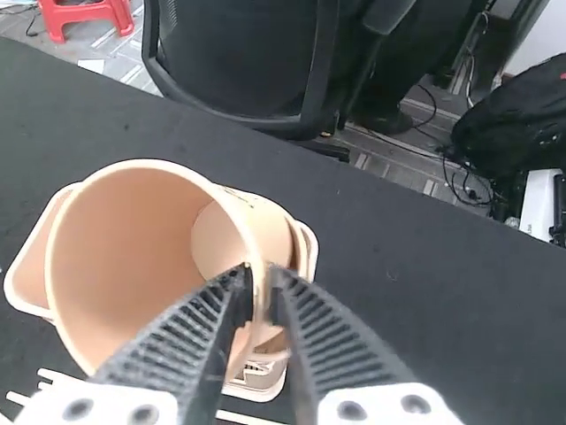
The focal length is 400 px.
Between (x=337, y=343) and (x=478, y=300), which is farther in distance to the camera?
(x=478, y=300)

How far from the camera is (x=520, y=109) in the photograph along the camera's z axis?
878 millimetres

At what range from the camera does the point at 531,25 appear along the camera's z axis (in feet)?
3.308

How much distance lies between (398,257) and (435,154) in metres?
0.839

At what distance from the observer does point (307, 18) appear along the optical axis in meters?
0.549

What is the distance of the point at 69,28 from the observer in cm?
142.0

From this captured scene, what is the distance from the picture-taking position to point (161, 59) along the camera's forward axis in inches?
28.62

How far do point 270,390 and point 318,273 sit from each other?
0.345 feet

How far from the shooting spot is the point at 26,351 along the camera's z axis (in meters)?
0.322

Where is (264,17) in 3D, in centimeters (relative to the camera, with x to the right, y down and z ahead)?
(-1.8, -26.5, 56.3)

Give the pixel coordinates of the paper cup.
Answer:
[133,258]

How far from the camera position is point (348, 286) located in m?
0.355

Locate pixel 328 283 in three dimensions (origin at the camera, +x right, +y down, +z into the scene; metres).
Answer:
(0.045, 0.068, 0.356)

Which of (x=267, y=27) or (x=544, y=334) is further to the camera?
(x=267, y=27)

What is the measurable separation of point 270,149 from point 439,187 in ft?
2.542

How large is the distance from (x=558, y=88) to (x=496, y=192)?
279 millimetres

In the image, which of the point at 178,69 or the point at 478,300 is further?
the point at 178,69

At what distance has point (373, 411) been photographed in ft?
0.252
